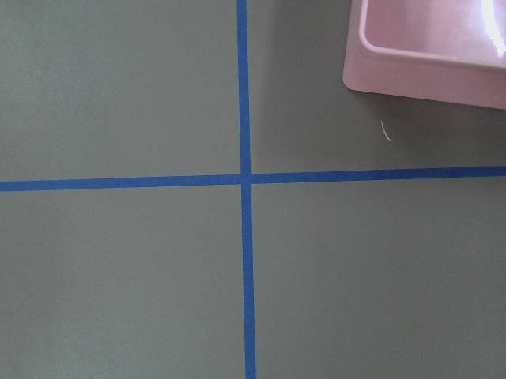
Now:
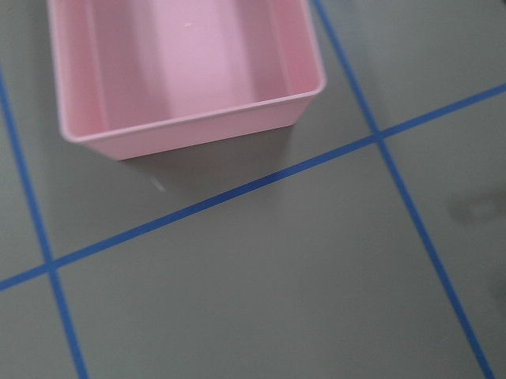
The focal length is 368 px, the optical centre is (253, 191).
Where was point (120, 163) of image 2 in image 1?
[352, 94]
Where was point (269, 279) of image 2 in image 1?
[474, 280]
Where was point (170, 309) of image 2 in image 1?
[356, 270]
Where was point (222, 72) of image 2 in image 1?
[502, 28]
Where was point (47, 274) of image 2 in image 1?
[240, 186]
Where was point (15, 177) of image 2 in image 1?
[236, 71]
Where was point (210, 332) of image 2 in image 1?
[391, 311]
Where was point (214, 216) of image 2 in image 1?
[436, 190]
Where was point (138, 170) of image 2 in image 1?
[369, 109]
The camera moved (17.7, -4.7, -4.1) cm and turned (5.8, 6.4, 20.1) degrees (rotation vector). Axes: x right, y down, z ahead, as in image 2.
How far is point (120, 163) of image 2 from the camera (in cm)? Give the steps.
In image 1: (352, 94)
Lens distortion: small
With the camera's turn undone = (352, 94) rotated by (-5.8, -6.4, -20.1) degrees = (277, 114)
Shift in x = 277 - 120 = 157 px
Pixels from centre = 277 - 253 = 24 px
Depth = (focal length * move right - pixels from centre * move ahead) / shift = (368 * 17.7 - 24 * (-4.1)) / 157 = (6513.6 - (-98.4)) / 157 = 6612 / 157 = 42.1 cm
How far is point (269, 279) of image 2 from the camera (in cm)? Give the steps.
In image 1: (474, 280)
Lens distortion: small
With the camera's turn undone = (474, 280) rotated by (-5.8, -6.4, -20.1) degrees = (448, 241)
Shift in x = 448 - 269 = 179 px
Pixels from centre = 448 - 253 = 195 px
Depth = (focal length * move right - pixels from centre * move ahead) / shift = (368 * 17.7 - 195 * (-4.1)) / 179 = (6513.6 - (-799.5)) / 179 = 7313.1 / 179 = 40.9 cm
